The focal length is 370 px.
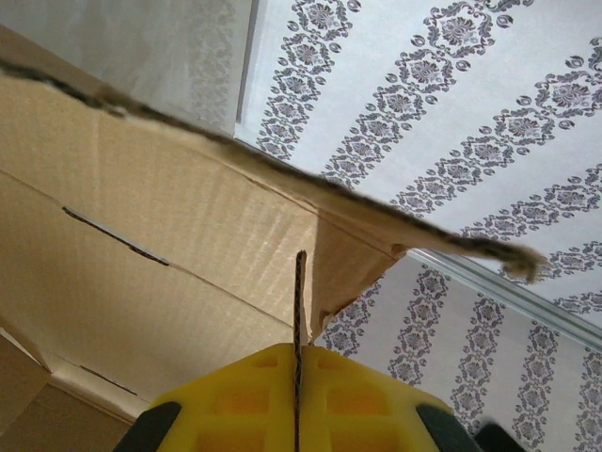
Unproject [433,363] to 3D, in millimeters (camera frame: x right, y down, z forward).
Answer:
(262, 255, 696)

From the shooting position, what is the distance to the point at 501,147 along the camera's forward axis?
18.42 inches

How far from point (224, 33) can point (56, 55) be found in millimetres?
223

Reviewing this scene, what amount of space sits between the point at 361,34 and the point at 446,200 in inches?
12.41

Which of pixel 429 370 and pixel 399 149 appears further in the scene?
pixel 429 370

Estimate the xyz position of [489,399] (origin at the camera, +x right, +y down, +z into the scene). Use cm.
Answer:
(37.3, 32.6, 70.1)

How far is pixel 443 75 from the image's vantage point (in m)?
0.413

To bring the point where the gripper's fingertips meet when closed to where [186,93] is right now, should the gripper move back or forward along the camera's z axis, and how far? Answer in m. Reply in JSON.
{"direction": "forward", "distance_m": 0.242}

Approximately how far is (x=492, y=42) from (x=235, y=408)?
0.416 metres

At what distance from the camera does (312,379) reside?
0.072m

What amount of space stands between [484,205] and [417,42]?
0.991ft

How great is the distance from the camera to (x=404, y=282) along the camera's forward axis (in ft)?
2.403

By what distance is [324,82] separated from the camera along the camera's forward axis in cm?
49.4

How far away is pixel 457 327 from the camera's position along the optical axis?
73.0 cm

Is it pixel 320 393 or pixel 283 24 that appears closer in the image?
pixel 320 393

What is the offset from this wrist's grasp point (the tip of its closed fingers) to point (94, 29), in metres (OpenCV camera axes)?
(-0.099, -0.132, 0.085)

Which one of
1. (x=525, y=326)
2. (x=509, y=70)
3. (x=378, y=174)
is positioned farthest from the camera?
(x=525, y=326)

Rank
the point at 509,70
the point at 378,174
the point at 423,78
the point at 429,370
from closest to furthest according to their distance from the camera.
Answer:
the point at 509,70, the point at 423,78, the point at 378,174, the point at 429,370

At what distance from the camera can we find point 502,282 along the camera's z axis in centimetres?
74.2

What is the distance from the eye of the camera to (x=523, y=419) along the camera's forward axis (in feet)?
2.317

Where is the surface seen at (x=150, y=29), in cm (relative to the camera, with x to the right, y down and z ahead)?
(-8.9, -12.3, 22.5)

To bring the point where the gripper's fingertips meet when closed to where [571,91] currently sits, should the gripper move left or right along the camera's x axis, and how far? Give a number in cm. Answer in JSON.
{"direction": "right", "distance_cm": 27.9}

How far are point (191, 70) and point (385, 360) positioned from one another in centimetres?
58.0

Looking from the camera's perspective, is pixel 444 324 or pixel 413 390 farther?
pixel 444 324

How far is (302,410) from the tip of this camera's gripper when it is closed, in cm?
3.1

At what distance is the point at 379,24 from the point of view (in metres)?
0.391

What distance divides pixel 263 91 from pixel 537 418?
0.792 metres
